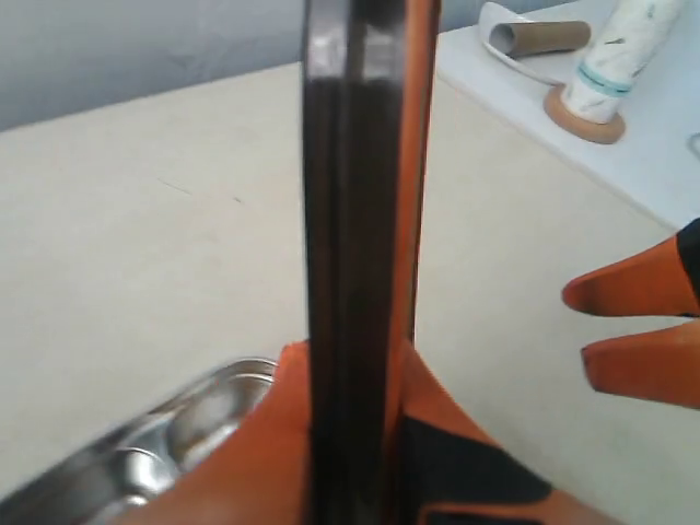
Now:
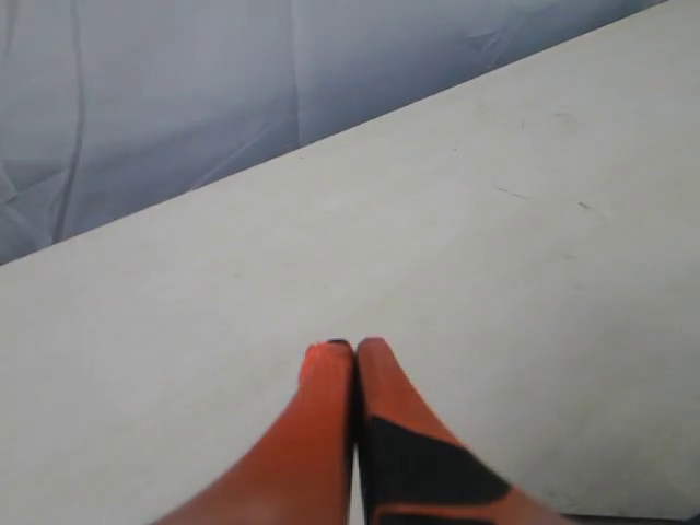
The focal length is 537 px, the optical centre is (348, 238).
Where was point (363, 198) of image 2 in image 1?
[29, 184]
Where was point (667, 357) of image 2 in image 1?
[261, 307]
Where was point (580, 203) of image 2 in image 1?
[232, 197]
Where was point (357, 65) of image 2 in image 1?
[47, 68]
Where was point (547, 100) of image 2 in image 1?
[233, 115]
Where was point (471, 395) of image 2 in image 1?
[82, 341]
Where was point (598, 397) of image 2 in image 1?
[194, 337]
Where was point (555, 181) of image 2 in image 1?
[217, 178]
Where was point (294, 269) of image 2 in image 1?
out of view
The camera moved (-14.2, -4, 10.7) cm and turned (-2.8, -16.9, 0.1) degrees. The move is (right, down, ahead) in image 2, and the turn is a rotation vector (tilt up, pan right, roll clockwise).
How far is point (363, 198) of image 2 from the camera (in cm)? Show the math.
In image 1: (29, 184)
Lens distortion: small
Without the rotation = (29, 184) rotated by (2.8, 16.9, -0.1) degrees = (215, 165)
Parallax in x = 215 - 363 = -148 px
Pixels from centre = 215 - 348 = -133 px
Depth = (focal length * move right - pixels from centre * move ahead) / parallax = (537 * (-14.2) - (-133) * 10.7) / (-148) = (-7625.4 - (-1423.1)) / (-148) = -6202.3 / (-148) = 41.9 cm
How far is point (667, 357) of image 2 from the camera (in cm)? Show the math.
In image 1: (261, 307)
Lens distortion: small
Without the rotation = (261, 307) rotated by (2.8, 16.9, -0.1) degrees = (421, 280)
Parallax in x = 421 - 667 = -246 px
Pixels from centre = 421 - 348 = 73 px
Depth = (focal length * move right - pixels from centre * move ahead) / parallax = (537 * (-14.2) - 73 * 10.7) / (-246) = (-7625.4 - 781.1) / (-246) = -8406.5 / (-246) = 34.2 cm
